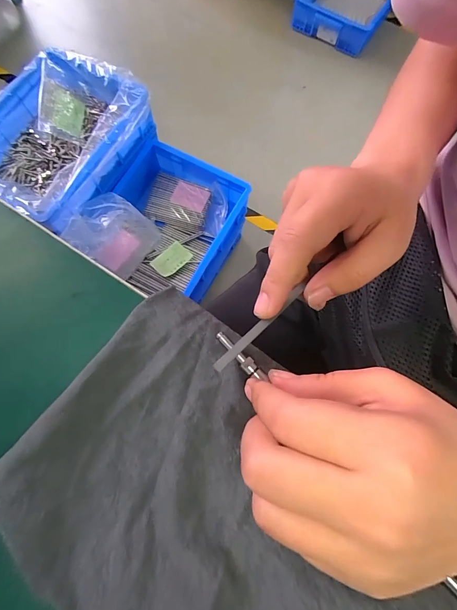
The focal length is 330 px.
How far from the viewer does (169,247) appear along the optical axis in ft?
2.659

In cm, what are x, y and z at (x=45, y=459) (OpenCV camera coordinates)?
(-8.5, 7.1, 15.5)

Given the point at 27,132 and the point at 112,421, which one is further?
the point at 27,132

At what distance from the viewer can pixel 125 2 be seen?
3.466 feet

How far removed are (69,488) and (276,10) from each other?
163.8 cm

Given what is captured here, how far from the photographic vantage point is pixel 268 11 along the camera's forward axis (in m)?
1.202

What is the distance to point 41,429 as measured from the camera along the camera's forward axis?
6.19 inches

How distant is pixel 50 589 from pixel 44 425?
6.5 cm

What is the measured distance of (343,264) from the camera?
0.175 m

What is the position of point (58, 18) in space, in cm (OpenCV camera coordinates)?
(-58.7, -99.3, 105.7)

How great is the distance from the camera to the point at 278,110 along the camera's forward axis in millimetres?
1317

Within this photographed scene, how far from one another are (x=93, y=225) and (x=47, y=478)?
0.559 metres

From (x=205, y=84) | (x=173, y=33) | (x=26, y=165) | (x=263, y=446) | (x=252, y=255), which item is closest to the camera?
(x=263, y=446)

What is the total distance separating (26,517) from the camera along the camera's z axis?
0.150 m

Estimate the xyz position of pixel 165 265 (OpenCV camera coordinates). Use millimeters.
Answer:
(-156, -102, 800)

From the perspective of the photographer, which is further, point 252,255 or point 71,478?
point 252,255

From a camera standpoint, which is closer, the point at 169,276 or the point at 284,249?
the point at 284,249

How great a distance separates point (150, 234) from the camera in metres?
0.784

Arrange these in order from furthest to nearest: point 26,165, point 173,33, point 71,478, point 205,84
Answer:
1. point 205,84
2. point 173,33
3. point 26,165
4. point 71,478

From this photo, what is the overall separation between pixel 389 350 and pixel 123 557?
231 millimetres

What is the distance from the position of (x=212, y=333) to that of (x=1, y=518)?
124 mm

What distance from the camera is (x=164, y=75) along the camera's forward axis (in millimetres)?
1226

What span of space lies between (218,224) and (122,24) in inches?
34.89
